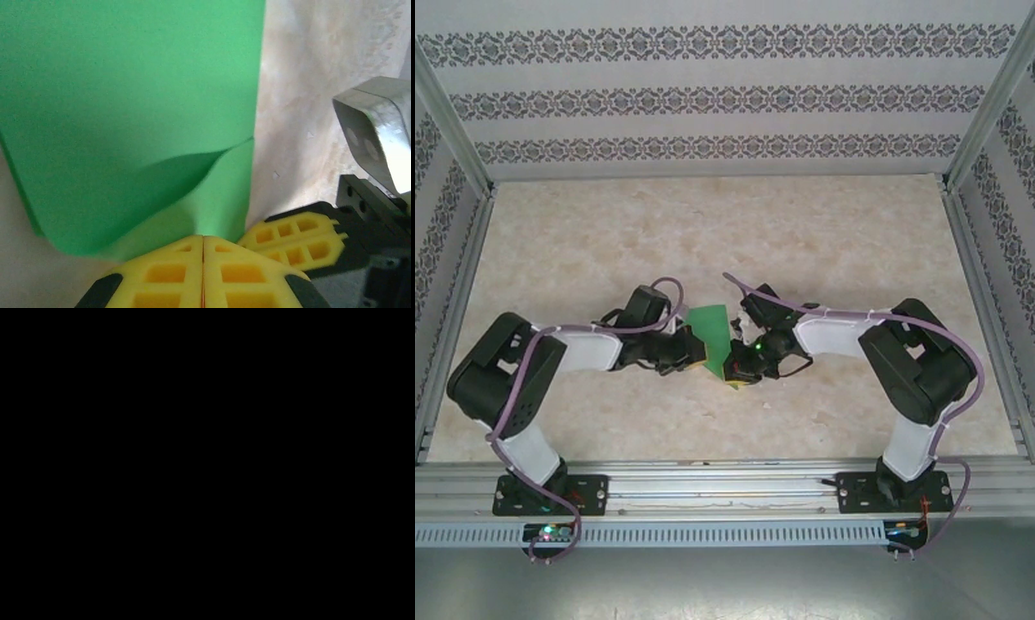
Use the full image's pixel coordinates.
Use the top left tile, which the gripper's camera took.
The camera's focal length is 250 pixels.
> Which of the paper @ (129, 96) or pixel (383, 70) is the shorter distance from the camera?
I'd say the paper @ (129, 96).
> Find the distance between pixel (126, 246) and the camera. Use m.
0.080 m.
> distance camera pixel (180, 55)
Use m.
Its depth is about 0.081 m.
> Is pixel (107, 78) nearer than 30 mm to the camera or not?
no
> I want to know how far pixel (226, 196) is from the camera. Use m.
That's 0.119 m.
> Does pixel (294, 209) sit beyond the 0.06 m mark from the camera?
yes
